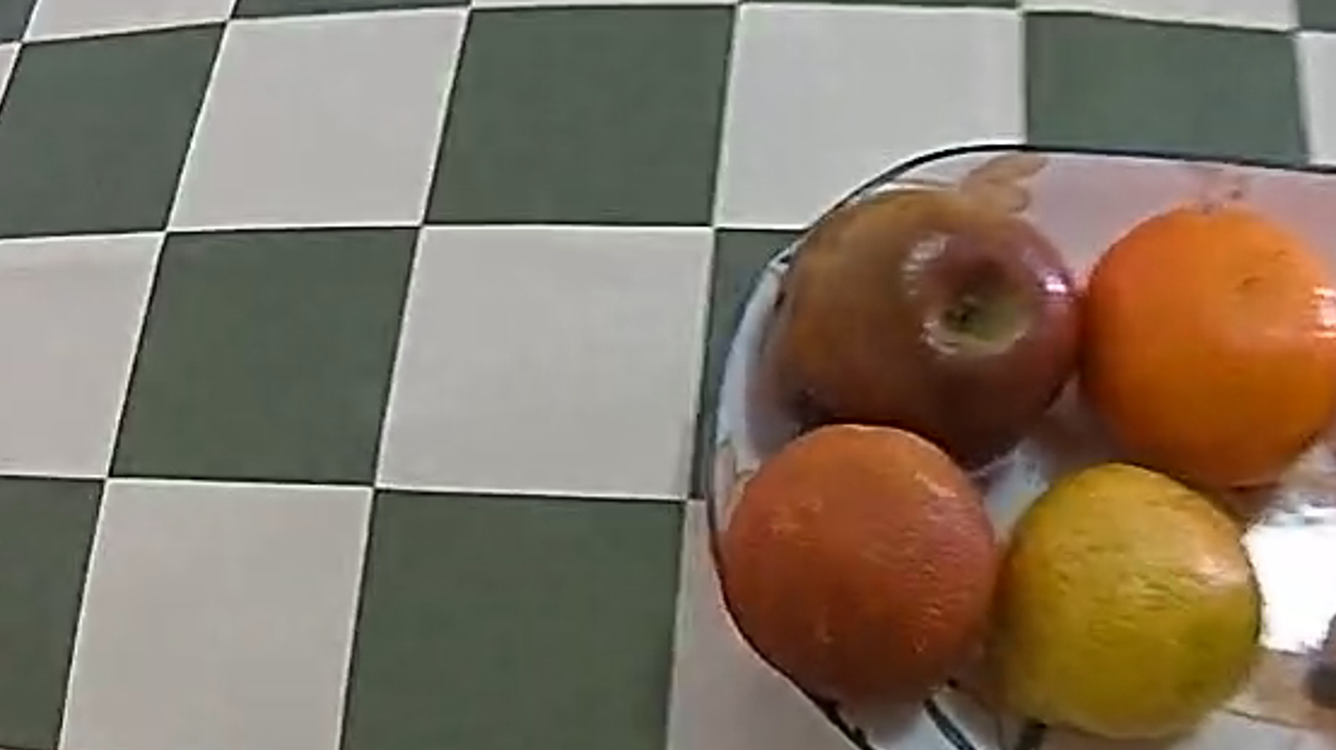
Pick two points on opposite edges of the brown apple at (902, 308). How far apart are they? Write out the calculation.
Physical span ≈ 6.2 cm
Endpoints: (788, 271), (1073, 364)
Span in pixels = sqrt((1073 - 788)^2 + (364 - 271)^2) = 300 px
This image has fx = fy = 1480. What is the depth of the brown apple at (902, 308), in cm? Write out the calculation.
Depth = focal length * physical span / span in pixels = 1480 * 6.2 / 300 = 30.6 cm
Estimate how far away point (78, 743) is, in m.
0.334
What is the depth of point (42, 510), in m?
0.356
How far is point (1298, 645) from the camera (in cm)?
33.2
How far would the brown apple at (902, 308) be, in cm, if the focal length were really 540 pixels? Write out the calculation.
Depth = focal length * physical span / span in pixels = 540 * 6.2 / 300 = 11.2 cm
